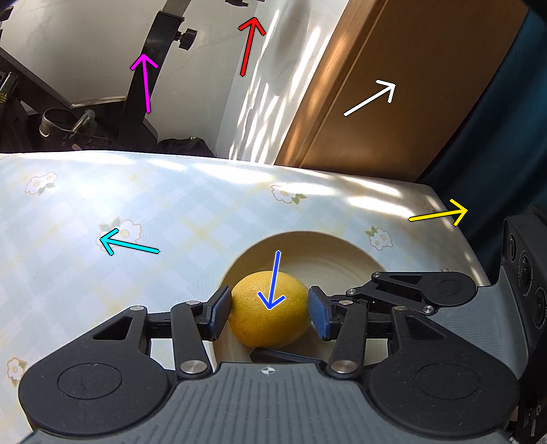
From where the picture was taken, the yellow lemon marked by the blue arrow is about 15 centimetres away.
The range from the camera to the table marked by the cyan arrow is 20 centimetres.
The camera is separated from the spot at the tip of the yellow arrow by 47 centimetres.
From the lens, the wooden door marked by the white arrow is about 29 centimetres away.
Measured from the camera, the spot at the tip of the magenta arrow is 41 centimetres away.
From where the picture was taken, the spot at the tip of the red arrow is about 60 centimetres away.
